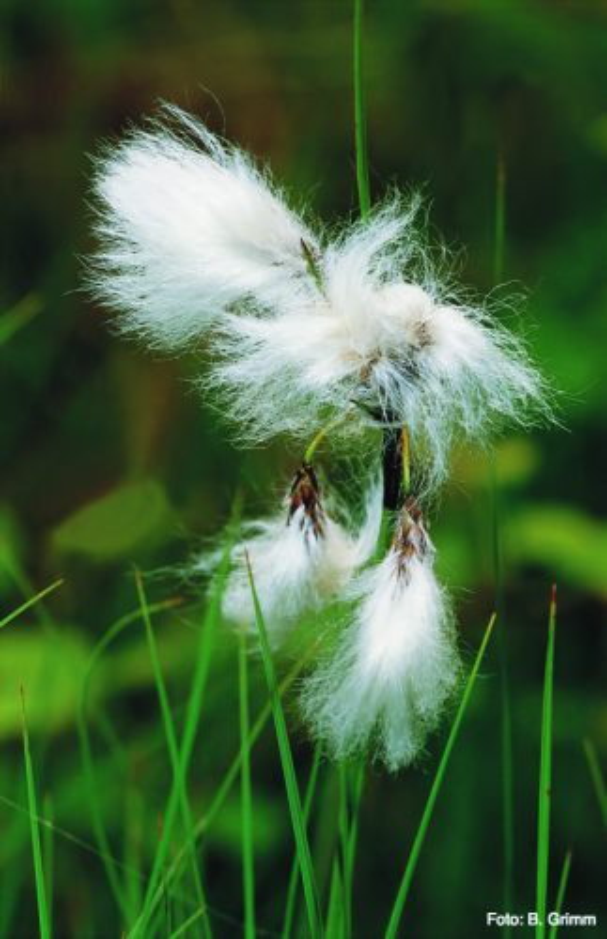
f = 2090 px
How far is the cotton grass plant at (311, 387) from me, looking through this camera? 26.4 centimeters
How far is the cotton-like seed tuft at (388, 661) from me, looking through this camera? 26.5 centimeters
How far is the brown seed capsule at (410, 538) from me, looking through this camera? 26.2 centimeters
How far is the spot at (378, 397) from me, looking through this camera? 26.1 centimeters
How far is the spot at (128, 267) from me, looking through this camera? 27.7 centimeters
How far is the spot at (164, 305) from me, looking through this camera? 26.9 centimeters
